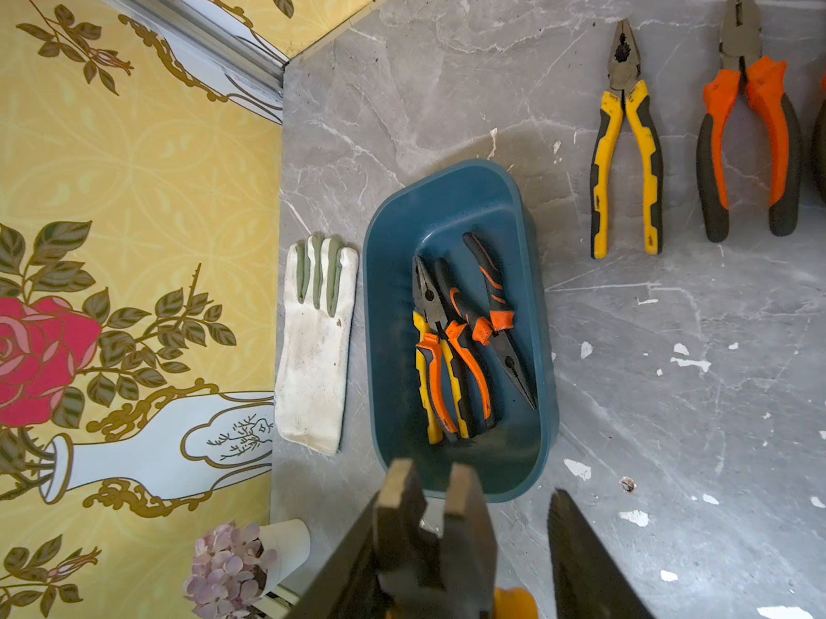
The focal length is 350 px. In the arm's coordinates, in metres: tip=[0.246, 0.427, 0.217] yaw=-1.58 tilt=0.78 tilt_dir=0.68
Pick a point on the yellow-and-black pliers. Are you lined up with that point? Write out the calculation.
Yellow-and-black pliers: at (628, 97)
Where the gripper would land if it went straight down: (467, 510)
Error right in the picture ≈ 0.024 m
Error up in the picture ≈ 0.222 m
Picture right, in the arm's axes = (cos(yaw), sin(yaw)) = (cos(-1.58), sin(-1.58)) = (-0.009, -1.000)
Picture up, in the arm's axes = (-sin(yaw), cos(yaw)) = (1.000, -0.009)
Move = error right · picture right + error up · picture up = 0.024 · (-0.009, -1.000) + 0.222 · (1.000, -0.009) = (0.222, -0.026) m
Target = tip + move = (0.246, 0.427) + (0.222, -0.026) = (0.468, 0.401) m
Length of the move = √(0.222² + (-0.026)²) = 0.224 m
Lined up (within 0.02 m)? 0.224 ≥ 0.02, so no
